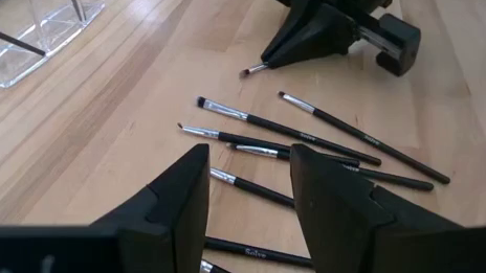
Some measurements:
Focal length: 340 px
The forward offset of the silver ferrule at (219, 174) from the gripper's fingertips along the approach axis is 10.5 centimetres.
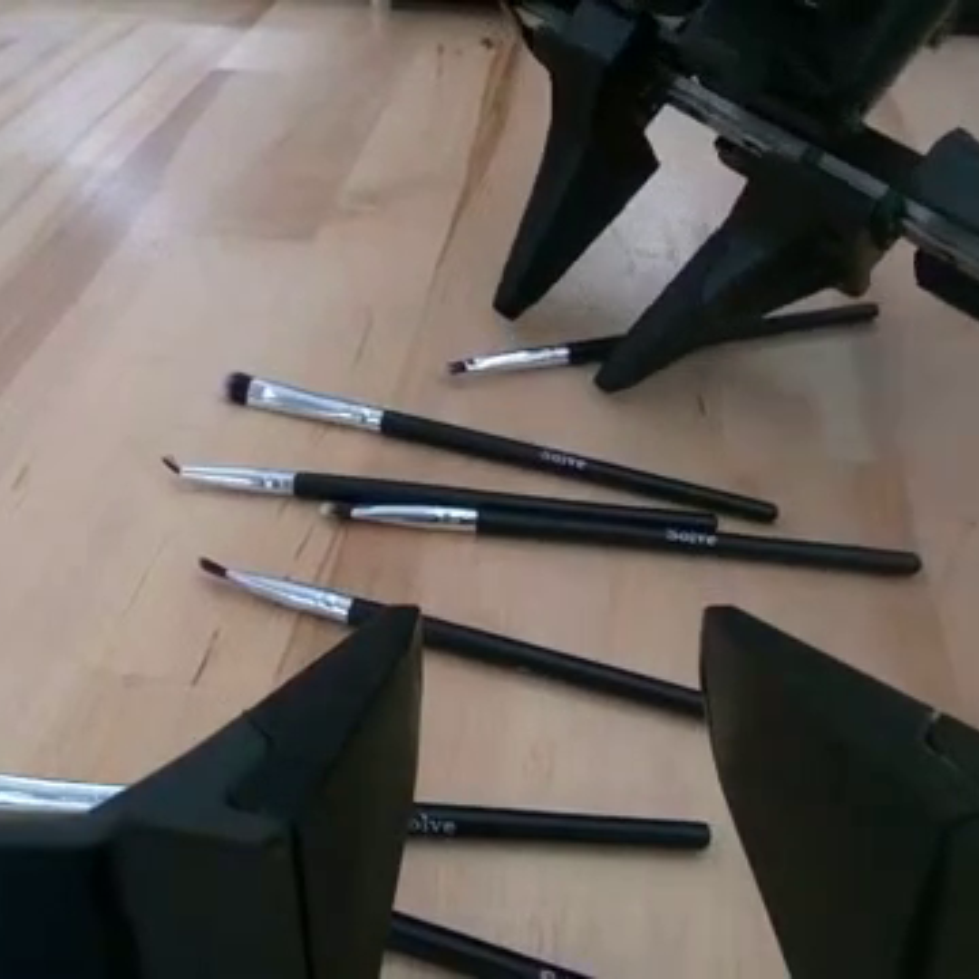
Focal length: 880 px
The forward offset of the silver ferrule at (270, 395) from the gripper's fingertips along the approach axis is 13.9 centimetres.
